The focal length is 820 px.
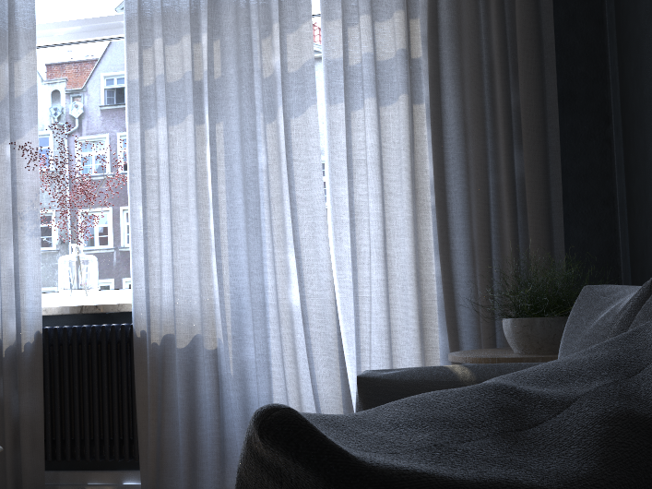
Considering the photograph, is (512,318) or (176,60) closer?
(512,318)

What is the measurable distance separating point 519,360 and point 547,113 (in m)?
1.31

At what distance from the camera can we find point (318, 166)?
3.42 m

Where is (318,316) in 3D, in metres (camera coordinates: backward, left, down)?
(-3.31, 0.03, 0.29)

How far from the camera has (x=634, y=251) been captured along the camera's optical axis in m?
3.02

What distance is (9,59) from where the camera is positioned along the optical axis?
146 inches

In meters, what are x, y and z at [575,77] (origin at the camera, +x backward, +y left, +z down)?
(-3.41, -1.04, -0.69)

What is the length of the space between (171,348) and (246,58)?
127 centimetres

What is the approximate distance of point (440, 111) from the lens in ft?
10.8

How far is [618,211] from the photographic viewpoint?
3.34 meters

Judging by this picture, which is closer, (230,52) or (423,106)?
(423,106)

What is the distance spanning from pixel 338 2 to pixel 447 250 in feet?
3.75

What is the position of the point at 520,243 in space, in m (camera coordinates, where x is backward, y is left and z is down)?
(-3.25, -0.77, -0.01)

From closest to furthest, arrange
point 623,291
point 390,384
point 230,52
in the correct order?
point 623,291 → point 390,384 → point 230,52

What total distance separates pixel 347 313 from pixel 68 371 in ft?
4.22

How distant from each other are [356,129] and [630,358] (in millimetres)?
2704

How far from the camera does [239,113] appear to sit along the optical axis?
138 inches

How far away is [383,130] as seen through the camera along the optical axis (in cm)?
334

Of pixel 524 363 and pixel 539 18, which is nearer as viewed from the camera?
pixel 524 363

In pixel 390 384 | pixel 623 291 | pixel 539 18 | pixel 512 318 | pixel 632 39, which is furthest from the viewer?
pixel 539 18

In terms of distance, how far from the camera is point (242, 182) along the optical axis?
3484mm

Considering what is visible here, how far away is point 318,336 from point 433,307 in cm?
48

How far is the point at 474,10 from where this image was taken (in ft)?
10.8
